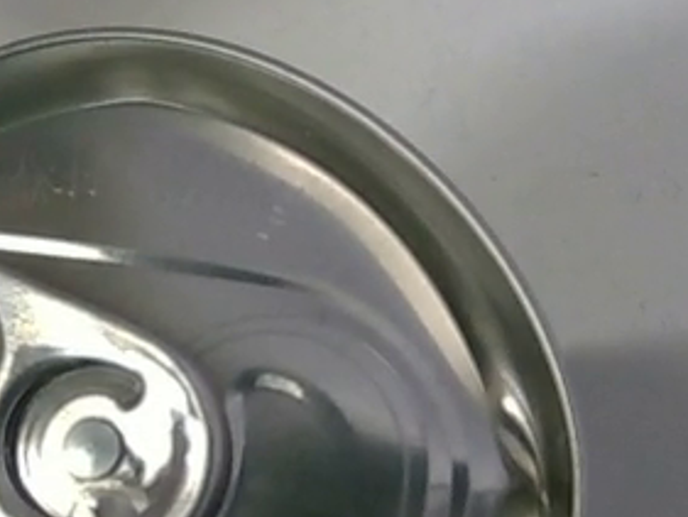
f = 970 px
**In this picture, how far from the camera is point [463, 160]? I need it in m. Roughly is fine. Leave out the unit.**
0.21

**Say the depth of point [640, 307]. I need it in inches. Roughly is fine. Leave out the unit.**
8

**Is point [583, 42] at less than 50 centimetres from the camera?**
Yes

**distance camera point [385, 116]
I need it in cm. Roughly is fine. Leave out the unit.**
21

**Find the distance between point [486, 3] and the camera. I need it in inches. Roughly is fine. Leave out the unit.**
8

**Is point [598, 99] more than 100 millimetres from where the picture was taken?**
Yes

